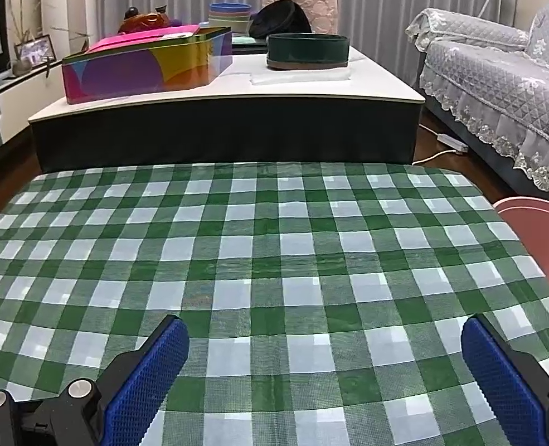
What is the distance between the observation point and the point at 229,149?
450 millimetres

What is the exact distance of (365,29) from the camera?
193.7 centimetres

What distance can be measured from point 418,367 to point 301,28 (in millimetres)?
788

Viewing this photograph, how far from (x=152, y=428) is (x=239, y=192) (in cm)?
28.7

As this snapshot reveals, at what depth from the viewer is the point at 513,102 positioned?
2.715 feet

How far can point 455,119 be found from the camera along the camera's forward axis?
1234 millimetres

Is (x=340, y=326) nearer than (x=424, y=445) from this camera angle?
No

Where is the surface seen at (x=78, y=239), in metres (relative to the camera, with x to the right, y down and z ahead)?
(-0.221, 0.018, 0.340)

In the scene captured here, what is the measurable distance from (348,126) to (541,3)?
2.191 m

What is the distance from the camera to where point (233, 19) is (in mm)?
810

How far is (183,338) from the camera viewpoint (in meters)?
0.111

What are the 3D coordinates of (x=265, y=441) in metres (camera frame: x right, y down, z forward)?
(-0.010, 0.130, 0.176)

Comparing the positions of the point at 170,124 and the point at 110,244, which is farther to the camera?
the point at 170,124

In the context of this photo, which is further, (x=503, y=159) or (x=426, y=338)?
(x=503, y=159)

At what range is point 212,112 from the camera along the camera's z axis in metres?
0.420

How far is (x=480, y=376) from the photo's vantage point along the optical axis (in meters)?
0.085

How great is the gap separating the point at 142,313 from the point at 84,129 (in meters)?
0.319

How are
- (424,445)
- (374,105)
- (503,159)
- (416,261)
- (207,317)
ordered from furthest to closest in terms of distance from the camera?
(503,159) → (374,105) → (416,261) → (207,317) → (424,445)

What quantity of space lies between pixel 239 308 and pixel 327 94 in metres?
0.280

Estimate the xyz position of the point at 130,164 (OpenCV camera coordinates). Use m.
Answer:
(-0.213, -0.084, 0.467)

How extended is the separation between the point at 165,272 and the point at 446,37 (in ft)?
5.869

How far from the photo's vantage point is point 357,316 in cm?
25.3

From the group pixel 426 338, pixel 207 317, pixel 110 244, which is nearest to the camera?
pixel 426 338
